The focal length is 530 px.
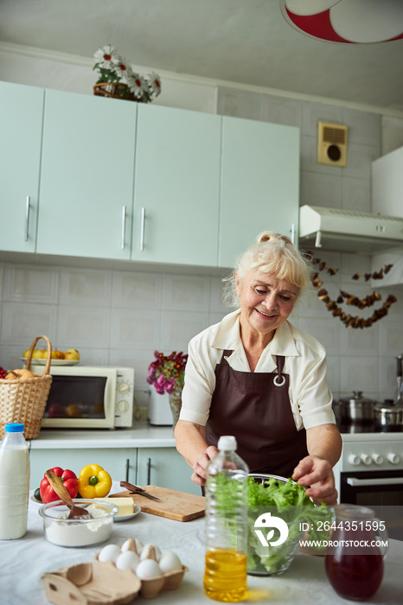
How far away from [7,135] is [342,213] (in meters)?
1.66

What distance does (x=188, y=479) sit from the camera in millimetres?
2344

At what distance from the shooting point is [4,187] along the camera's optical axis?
237cm

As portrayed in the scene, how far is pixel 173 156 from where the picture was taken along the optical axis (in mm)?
2582

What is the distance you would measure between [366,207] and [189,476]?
1977 mm

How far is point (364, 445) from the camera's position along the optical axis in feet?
7.95

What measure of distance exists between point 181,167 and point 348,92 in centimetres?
129

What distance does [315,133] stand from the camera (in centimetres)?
324

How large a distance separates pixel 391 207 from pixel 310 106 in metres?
0.79

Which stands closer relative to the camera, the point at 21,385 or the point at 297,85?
the point at 21,385

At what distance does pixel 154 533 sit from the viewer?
3.79 ft

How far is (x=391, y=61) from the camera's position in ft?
9.18

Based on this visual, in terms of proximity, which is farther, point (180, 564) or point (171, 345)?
point (171, 345)

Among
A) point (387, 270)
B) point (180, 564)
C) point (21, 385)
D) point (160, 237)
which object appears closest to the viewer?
point (180, 564)

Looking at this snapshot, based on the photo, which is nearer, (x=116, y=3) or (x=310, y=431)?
(x=310, y=431)

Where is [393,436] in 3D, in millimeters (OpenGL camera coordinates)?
(893, -624, -2471)

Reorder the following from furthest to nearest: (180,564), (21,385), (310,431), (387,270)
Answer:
(387,270) → (21,385) → (310,431) → (180,564)

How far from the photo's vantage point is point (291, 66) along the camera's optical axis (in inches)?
114

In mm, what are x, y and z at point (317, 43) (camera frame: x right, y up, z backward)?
(579, 1290, -2652)

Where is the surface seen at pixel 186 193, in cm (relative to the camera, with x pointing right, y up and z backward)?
(-7, 53, -259)

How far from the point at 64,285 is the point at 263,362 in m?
1.47

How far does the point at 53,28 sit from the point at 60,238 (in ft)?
3.55

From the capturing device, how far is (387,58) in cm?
276
